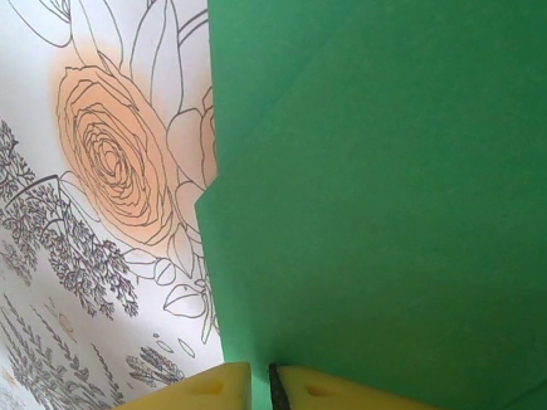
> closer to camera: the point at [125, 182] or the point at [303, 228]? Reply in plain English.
For the point at [125, 182] versus the point at [303, 228], closer to the camera is the point at [303, 228].
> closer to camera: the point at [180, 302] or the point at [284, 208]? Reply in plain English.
For the point at [180, 302] versus the point at [284, 208], closer to the camera is the point at [284, 208].
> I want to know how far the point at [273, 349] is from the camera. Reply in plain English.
From the lens, the point at [273, 349] is about 91 millimeters away.
